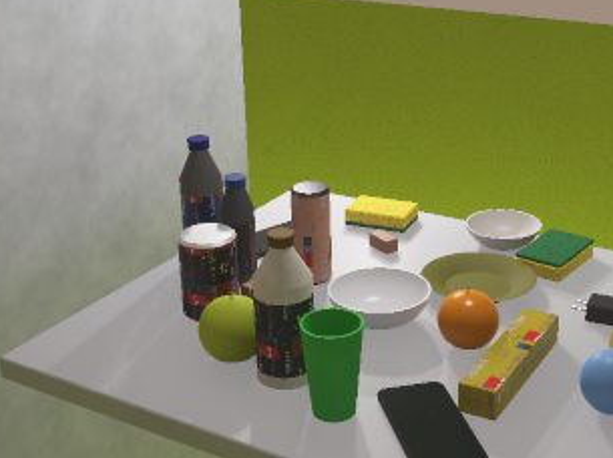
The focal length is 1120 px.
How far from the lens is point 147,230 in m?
1.743

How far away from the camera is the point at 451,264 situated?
1550 millimetres

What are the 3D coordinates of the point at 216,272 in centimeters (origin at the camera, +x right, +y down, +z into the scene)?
(-11.3, 5.4, 141.4)

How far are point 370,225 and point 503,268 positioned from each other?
247 mm

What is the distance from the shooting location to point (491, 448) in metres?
1.169

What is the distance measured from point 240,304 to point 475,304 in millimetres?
276

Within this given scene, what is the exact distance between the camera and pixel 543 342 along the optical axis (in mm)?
1318

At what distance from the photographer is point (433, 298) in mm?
1485

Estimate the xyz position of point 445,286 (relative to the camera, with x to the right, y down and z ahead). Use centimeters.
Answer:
(18.6, 7.6, 150.6)

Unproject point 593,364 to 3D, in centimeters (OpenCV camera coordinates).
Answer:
(30.5, 14.3, 119.7)

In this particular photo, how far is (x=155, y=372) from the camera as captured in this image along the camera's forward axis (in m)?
1.335

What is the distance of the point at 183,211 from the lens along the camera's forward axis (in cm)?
156.2

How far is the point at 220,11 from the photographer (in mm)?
1786

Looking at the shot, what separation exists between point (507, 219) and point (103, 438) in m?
0.701

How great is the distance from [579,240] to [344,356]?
1.742 ft

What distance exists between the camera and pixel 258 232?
168.7cm
